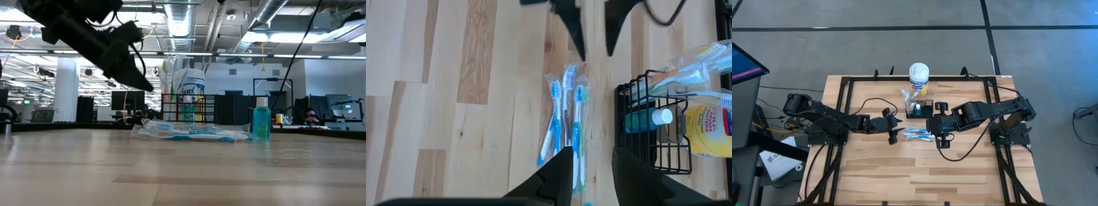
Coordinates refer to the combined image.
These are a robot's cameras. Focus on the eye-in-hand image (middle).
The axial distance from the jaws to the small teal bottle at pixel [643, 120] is 22.4 centimeters.
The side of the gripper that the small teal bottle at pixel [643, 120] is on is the right.
